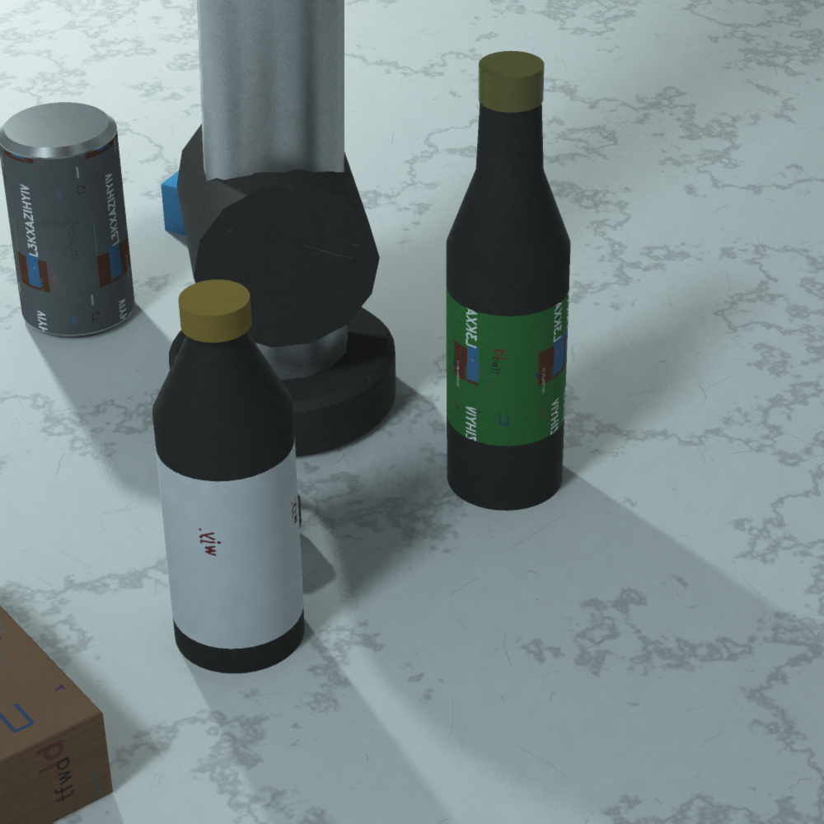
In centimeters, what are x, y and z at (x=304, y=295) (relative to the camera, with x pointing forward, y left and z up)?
(102.1, 5.4, 5.9)

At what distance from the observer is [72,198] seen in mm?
1115

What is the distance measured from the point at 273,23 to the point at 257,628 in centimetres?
28.4

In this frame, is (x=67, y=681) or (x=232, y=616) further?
(x=232, y=616)

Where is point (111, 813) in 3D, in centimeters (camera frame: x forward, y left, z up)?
(85.1, 12.6, -16.9)

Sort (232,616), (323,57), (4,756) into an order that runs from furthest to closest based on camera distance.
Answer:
(323,57) > (232,616) > (4,756)

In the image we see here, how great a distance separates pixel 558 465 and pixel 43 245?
32.2 centimetres

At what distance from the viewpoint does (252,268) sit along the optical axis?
3.305 ft

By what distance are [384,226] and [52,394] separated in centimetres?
26.3

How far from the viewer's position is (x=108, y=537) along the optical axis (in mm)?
1010

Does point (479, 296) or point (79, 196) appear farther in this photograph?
point (79, 196)

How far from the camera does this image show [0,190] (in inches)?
52.10

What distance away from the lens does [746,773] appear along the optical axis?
0.87 metres

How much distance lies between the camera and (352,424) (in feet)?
3.50

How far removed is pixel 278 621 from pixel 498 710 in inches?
4.23

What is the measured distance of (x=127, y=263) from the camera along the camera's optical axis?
1.17 m

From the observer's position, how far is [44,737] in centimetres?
82.3
